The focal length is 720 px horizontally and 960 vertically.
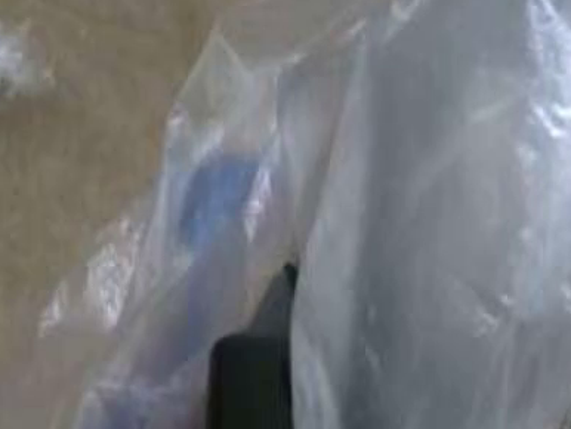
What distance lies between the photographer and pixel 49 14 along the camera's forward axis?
2.816 feet

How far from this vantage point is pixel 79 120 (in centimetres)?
79.0

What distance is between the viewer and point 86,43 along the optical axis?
2.844ft

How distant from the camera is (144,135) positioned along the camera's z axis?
0.834 metres

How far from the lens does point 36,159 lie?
0.727 metres

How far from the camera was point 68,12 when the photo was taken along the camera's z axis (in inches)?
34.60
